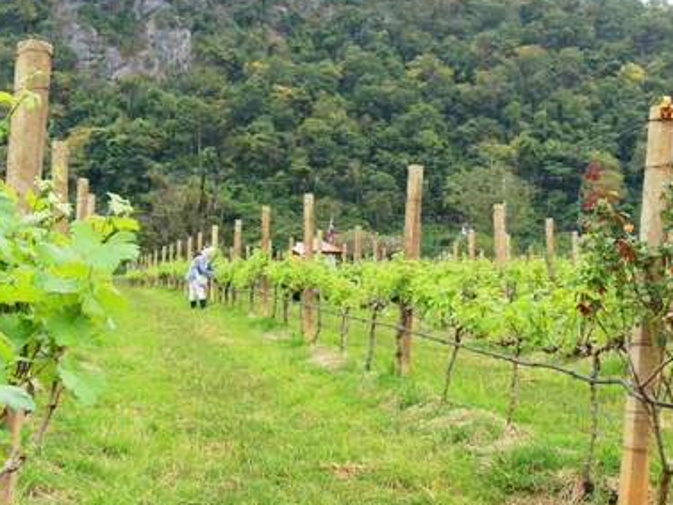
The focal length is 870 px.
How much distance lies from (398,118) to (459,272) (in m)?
45.3

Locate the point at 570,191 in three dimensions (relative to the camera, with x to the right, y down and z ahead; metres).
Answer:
(13.02, -3.39, 48.73)

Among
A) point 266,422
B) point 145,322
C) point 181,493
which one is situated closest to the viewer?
point 181,493

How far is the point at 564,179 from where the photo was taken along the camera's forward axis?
45.6 meters

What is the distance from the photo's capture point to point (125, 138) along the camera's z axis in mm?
50534

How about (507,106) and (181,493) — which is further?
(507,106)

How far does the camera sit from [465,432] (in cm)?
625

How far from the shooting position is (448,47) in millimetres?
63615

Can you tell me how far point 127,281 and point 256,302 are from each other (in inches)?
1019

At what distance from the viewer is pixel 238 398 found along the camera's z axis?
26.1 feet

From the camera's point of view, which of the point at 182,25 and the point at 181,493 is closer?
the point at 181,493

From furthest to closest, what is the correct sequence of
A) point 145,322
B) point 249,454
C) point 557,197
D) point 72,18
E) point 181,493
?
point 72,18, point 557,197, point 145,322, point 249,454, point 181,493

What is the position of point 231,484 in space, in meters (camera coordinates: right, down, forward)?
(-0.59, 1.31, 4.89)

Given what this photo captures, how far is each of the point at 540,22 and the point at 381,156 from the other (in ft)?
62.5

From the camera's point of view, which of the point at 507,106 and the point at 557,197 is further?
the point at 507,106

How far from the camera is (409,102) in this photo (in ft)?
185

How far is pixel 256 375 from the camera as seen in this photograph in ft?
30.8

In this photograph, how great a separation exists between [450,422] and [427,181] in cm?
4949

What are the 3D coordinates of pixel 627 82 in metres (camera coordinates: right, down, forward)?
(16.44, -9.59, 49.50)

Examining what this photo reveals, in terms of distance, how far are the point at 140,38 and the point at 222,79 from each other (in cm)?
1282

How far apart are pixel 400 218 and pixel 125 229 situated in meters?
52.2

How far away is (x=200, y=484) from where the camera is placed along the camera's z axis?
4877 millimetres

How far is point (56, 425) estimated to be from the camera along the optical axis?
6.03 meters
